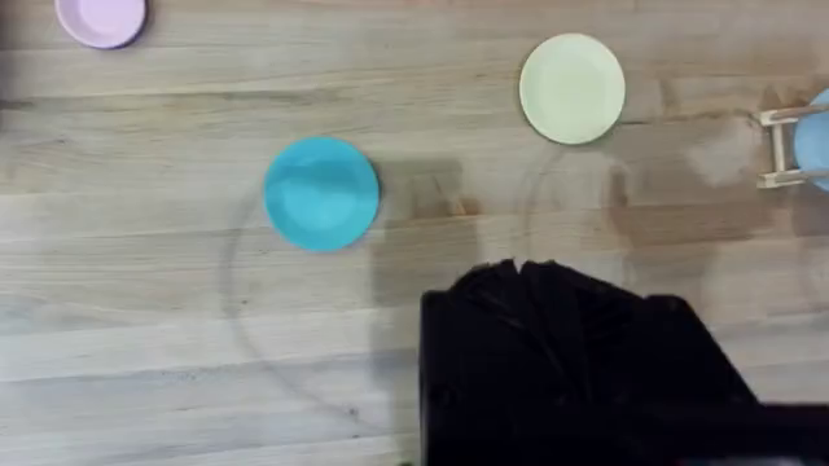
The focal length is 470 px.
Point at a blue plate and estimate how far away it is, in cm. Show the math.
Position in the image: (320, 179)
Edges: (264, 194), (378, 194)
Size in pixels = 378 - 264 = 114 px
Physical size ~ 11.5 cm
Depth = focal length * physical size / size in pixels = 470 * 11.5 / 114 = 47.4 cm
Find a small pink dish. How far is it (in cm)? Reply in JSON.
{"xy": [101, 21], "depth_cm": 45.4}
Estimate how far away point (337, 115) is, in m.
0.485
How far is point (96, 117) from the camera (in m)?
0.463
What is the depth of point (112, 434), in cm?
47.9
